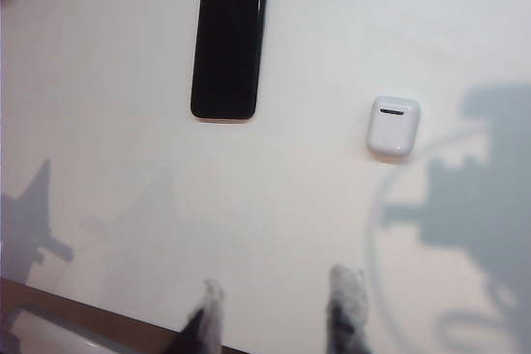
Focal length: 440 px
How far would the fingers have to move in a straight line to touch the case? 31.9 centimeters.
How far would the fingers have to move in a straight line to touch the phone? 42.8 centimeters.
